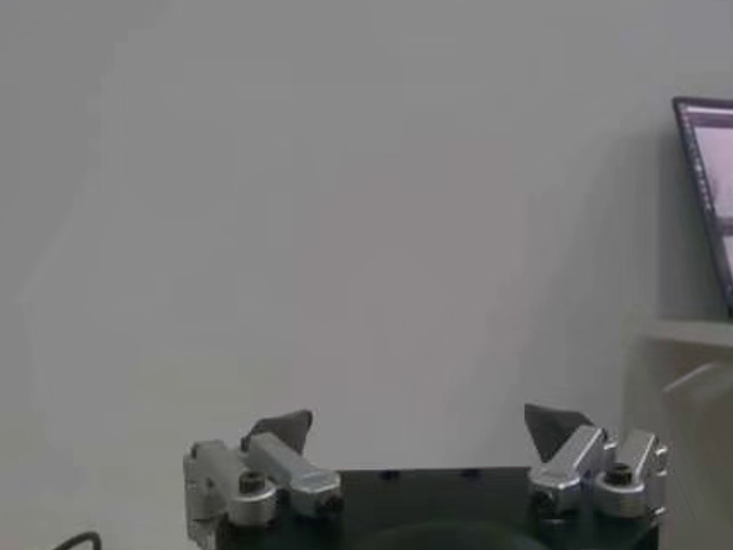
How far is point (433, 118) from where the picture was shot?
0.619m

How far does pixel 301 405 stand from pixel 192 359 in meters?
0.117

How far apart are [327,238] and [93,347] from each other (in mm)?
246

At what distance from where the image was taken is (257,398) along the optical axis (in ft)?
1.868

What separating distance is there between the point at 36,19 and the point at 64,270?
0.234m

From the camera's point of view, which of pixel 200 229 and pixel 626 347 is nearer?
pixel 200 229

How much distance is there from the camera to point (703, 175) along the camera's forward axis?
0.620m

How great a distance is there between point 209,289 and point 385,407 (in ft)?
0.709

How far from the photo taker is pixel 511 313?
2.042 ft

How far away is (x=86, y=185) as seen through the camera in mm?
549

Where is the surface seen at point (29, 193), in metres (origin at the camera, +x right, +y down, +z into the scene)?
(-0.308, -0.074, 0.539)

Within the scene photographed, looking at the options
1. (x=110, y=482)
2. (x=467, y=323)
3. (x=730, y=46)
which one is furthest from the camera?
(x=730, y=46)

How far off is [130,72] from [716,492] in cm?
75.7

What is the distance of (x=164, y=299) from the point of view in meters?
0.557

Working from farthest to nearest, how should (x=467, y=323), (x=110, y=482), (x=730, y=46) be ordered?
(x=730, y=46) > (x=467, y=323) > (x=110, y=482)

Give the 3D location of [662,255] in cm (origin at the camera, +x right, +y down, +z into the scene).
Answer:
(35.9, -2.4, 65.9)

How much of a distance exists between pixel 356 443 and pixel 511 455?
177mm

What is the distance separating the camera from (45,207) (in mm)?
541

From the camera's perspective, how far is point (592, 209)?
0.648 m

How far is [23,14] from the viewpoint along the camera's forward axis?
54.7 centimetres

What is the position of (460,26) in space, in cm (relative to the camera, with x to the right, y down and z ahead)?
(10.6, -27.6, 63.1)

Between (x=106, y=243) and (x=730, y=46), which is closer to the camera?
(x=106, y=243)
